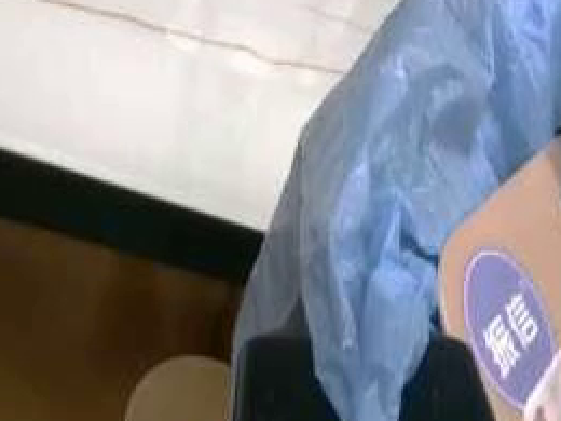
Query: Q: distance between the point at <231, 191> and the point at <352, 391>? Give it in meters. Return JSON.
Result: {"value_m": 0.225}
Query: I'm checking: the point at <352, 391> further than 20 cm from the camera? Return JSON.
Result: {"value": false}
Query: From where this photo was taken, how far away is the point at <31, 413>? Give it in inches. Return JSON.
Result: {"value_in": 42.2}
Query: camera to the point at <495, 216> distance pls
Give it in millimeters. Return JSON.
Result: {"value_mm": 147}
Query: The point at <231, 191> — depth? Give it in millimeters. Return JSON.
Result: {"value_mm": 330}
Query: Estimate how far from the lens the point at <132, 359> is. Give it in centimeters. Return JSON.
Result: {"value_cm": 121.0}
